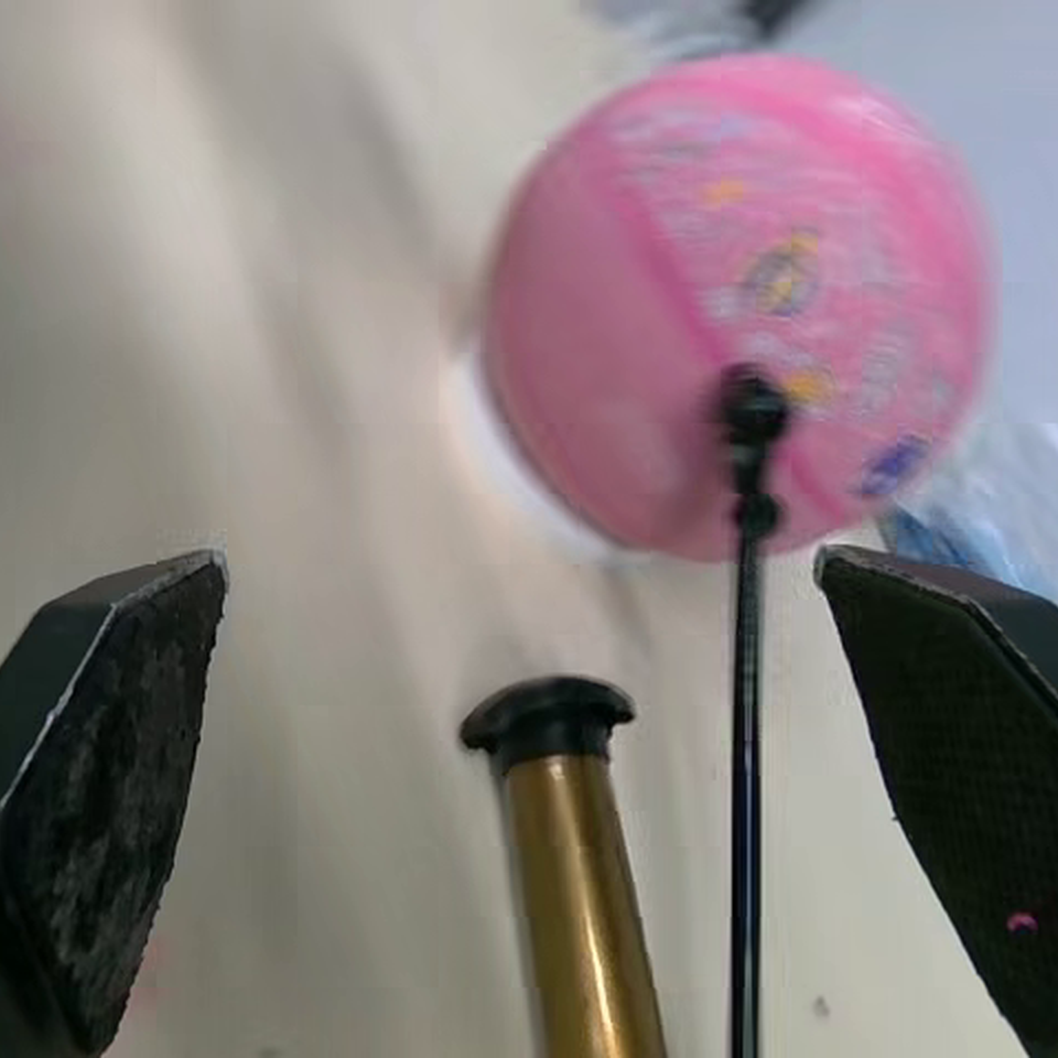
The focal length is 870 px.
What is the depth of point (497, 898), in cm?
23.5
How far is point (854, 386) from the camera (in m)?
0.243
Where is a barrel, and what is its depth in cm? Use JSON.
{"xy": [580, 884], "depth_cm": 22.7}
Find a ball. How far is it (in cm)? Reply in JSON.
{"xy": [748, 331], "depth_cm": 23.8}
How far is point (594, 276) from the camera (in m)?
0.253
